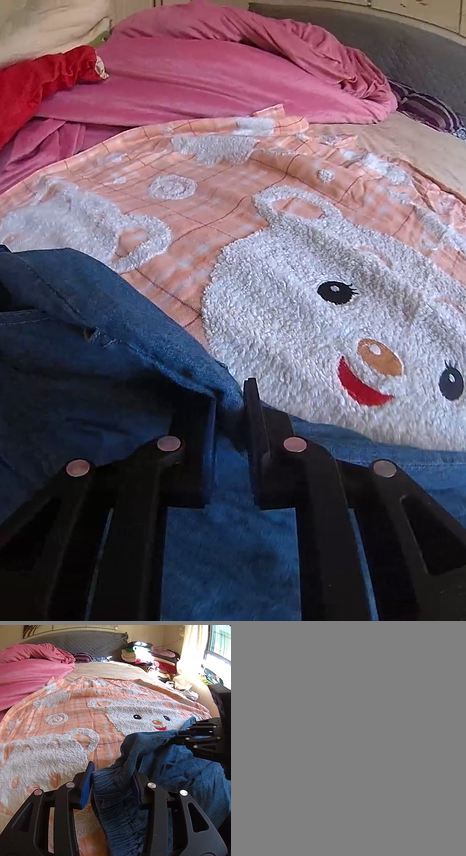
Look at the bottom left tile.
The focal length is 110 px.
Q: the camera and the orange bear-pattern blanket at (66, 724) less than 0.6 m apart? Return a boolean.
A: true
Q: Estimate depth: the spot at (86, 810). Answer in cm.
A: 13.7
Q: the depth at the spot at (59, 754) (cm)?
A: 18.9
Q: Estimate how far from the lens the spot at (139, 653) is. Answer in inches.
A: 49.0
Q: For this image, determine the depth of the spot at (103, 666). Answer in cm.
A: 94.3
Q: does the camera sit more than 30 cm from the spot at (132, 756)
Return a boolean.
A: false
